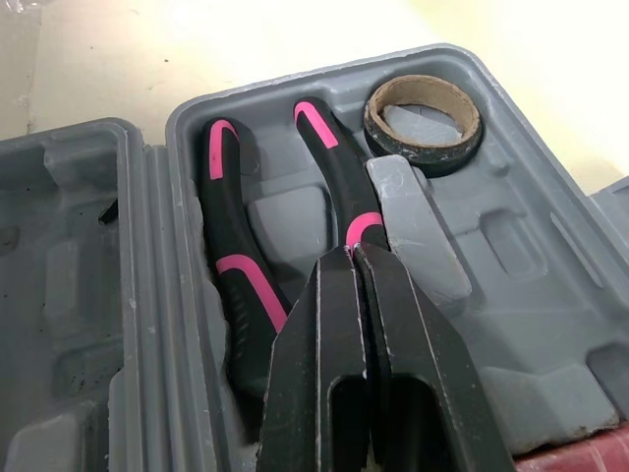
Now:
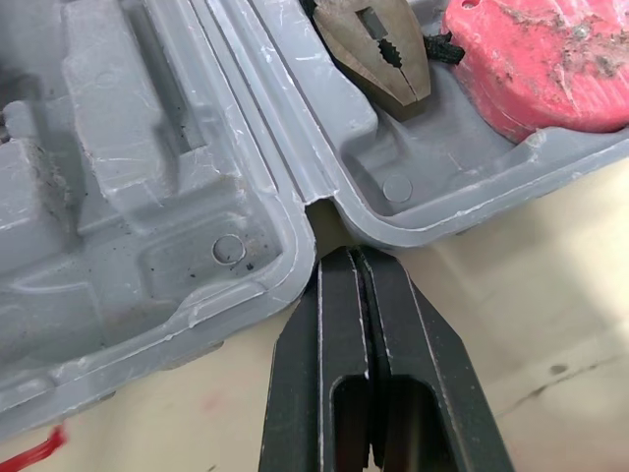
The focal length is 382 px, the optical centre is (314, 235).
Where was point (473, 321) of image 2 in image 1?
out of view
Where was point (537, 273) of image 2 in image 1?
out of view
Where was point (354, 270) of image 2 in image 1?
on the gripper
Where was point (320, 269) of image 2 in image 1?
on the gripper
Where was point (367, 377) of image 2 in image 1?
on the gripper
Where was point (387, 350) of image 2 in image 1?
on the gripper
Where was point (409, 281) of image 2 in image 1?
on the gripper
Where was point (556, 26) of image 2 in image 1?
out of view
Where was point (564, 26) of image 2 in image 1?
out of view
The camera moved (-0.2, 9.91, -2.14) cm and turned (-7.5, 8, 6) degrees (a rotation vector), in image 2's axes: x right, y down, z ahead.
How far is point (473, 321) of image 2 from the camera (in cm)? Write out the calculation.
Same point in image 1: out of view, so can't triangulate
Estimated depth ~ 10.2 cm
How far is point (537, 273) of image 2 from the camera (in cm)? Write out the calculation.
Same point in image 1: out of view, so can't triangulate
Estimated depth ~ 10.7 cm
